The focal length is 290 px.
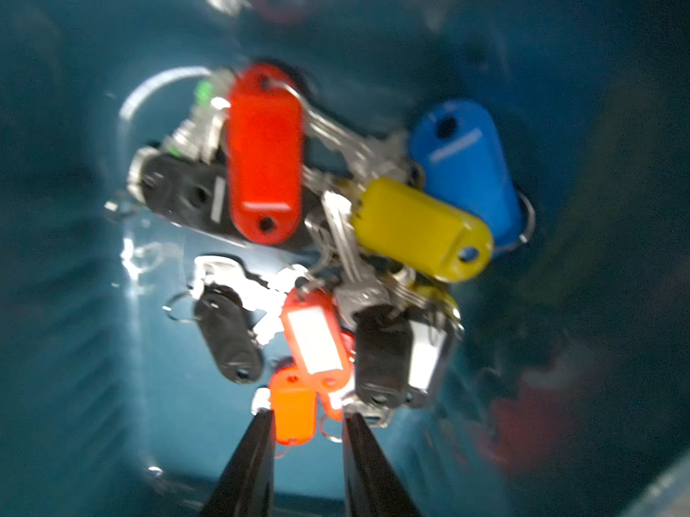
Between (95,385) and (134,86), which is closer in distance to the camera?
(134,86)

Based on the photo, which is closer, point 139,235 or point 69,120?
point 69,120

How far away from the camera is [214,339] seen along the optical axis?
112mm

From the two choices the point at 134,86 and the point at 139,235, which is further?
the point at 139,235

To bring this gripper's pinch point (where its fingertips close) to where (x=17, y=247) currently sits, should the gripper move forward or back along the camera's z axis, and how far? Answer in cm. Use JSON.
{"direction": "back", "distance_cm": 2.3}

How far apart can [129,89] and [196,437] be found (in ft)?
0.509

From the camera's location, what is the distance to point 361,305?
104 mm

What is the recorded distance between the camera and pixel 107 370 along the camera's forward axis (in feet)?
0.371

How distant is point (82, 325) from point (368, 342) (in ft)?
0.344

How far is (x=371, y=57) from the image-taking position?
8.3 centimetres

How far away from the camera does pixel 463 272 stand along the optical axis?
0.094m

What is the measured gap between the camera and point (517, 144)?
0.089 metres

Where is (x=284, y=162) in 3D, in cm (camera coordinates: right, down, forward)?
(-1.7, -2.5, 8.0)

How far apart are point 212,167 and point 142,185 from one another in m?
0.024

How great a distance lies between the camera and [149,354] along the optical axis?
0.417 ft

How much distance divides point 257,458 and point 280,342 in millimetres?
55

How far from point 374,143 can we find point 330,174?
0.016 meters

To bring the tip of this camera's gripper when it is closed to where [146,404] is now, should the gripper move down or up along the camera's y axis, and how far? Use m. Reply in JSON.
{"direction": "down", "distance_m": 0.019}

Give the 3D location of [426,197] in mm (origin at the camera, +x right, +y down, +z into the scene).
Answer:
(23, -17, 88)

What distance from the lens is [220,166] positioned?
0.288 ft

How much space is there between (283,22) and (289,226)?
0.052m

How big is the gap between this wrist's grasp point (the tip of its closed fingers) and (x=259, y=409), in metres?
0.060

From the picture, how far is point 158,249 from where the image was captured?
0.351 feet

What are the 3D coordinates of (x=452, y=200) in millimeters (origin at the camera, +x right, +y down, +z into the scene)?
(31, -16, 88)

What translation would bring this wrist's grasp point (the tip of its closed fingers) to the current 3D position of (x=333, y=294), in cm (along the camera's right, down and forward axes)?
(0.4, -3.9, 1.1)
